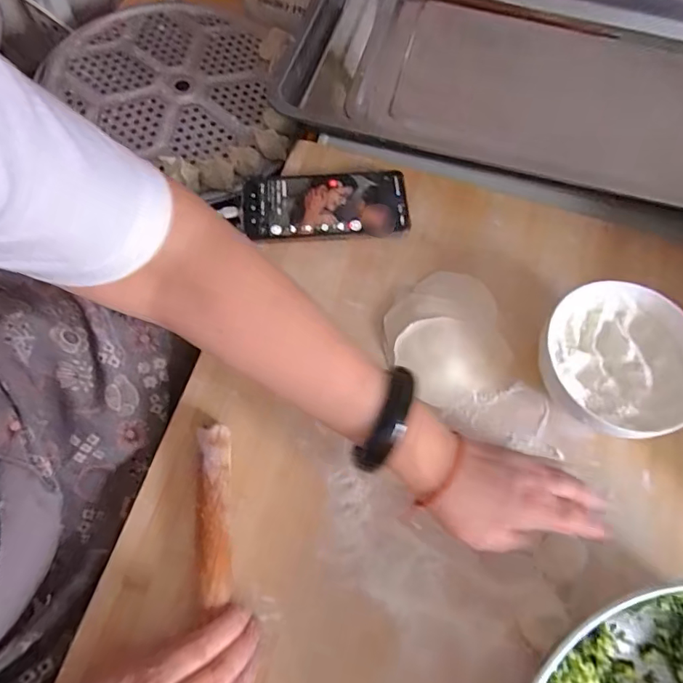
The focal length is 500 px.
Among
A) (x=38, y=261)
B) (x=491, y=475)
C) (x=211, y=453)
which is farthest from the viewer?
(x=211, y=453)

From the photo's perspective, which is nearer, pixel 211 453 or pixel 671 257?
pixel 211 453

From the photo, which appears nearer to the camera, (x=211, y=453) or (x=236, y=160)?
(x=211, y=453)

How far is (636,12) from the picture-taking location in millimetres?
660

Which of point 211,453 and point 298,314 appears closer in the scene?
point 298,314

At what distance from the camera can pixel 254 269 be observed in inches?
11.19

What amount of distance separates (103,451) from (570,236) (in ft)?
1.60

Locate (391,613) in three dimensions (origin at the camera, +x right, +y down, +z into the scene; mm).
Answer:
(38, 202, 370)

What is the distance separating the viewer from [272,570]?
38.0cm

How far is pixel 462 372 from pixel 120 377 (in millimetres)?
295

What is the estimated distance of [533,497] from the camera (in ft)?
1.06

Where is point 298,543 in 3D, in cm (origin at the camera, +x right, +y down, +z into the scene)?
(-3.3, 15.8, 38.8)

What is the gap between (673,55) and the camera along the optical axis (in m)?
0.66

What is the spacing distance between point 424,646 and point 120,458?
11.05 inches

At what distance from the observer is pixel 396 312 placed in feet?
1.51

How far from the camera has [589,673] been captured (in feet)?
1.11

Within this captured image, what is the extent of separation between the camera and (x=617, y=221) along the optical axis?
527mm

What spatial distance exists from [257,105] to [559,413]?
0.51 metres

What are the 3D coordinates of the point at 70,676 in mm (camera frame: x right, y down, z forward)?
(-184, 227, 337)

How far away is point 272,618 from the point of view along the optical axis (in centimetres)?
36.8

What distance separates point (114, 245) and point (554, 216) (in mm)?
447

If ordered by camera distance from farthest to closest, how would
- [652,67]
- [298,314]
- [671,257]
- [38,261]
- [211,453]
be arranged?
1. [652,67]
2. [671,257]
3. [211,453]
4. [298,314]
5. [38,261]

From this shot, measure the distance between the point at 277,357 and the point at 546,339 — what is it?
23.3 centimetres
